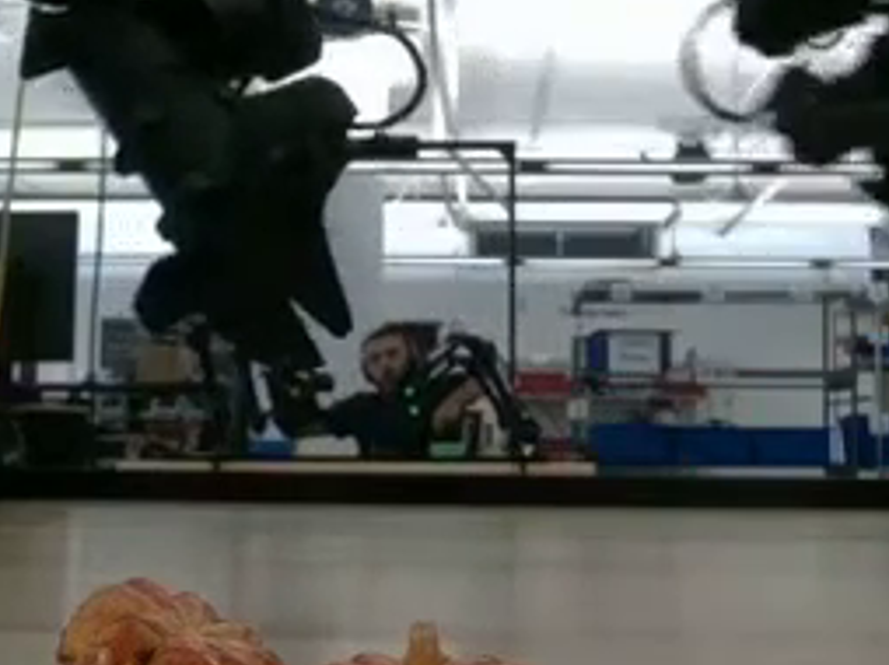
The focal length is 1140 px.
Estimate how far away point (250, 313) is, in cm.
58.4
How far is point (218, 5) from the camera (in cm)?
59.5
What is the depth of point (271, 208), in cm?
53.5
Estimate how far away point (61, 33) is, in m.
0.563
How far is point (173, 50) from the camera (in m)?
0.574
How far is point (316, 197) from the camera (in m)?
0.554
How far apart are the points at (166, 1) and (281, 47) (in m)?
0.064
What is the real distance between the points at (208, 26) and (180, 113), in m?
0.067
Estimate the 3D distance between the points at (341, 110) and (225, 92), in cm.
9.4
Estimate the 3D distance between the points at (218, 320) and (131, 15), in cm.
15.8
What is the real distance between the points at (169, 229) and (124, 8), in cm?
11.2
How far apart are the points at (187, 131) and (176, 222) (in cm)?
4.5
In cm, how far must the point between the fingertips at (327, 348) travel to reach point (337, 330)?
2.4
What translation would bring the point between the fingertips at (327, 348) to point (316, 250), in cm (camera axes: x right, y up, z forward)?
-0.3, 4.8, -1.7
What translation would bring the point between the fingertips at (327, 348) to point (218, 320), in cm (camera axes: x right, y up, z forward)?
-5.7, 1.4, 1.5
